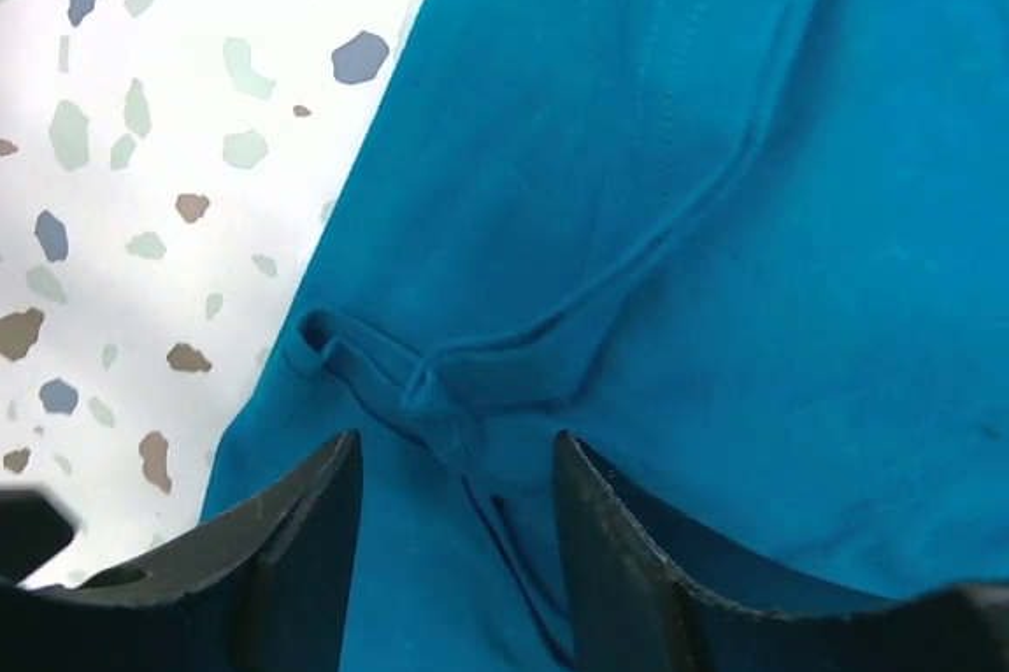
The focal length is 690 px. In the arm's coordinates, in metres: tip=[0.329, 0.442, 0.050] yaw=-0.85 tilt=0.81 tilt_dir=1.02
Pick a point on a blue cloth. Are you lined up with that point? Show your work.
Blue cloth: pixel (671, 209)
Spot straight below the gripper: (465, 444)
Offset right in the image ≈ 0.043 m
Offset up in the image ≈ 0.050 m
Image right, in the arm's axes = (cos(yaw), sin(yaw)) = (cos(-0.85), sin(-0.85)) = (0.660, -0.751)
Image up, in the arm's axes = (-sin(yaw), cos(yaw)) = (0.751, 0.660)
Move = offset right × image right + offset up × image up = 0.043 × (0.660, -0.751) + 0.050 × (0.751, 0.660) = (0.066, 0.001) m
Goal = tip + move = (0.329, 0.442) + (0.066, 0.001) = (0.395, 0.443) m
Length of the move = √(0.066² + 0.001²) = 0.066 m
Lined up (within 0.02 m)? 0.066 ≥ 0.02, so no
